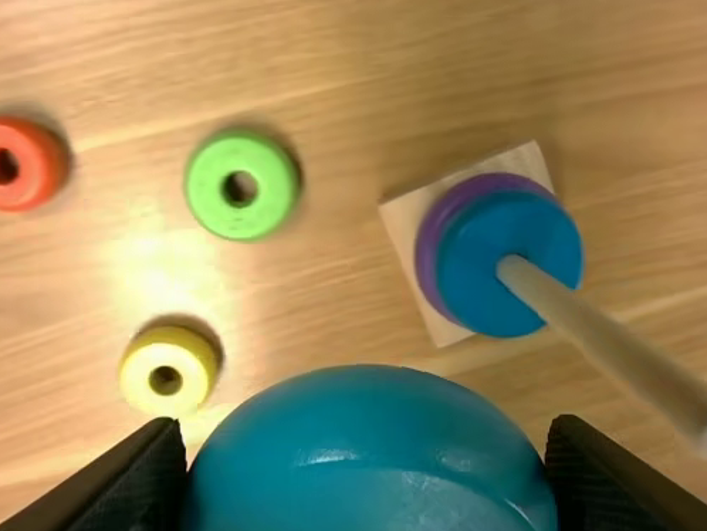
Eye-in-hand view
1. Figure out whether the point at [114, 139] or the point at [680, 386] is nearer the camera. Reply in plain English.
Checking the point at [680, 386] against the point at [114, 139], the one with less depth is the point at [680, 386].
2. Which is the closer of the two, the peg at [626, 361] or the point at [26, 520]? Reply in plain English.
In this photo, of the peg at [626, 361] and the point at [26, 520], the one closer to the camera is the point at [26, 520].
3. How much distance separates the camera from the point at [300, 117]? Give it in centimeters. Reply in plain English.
From the lens, the point at [300, 117] is about 27.2 cm away.
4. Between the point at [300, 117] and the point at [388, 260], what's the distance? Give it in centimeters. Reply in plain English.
The point at [300, 117] and the point at [388, 260] sit about 8.7 cm from each other.
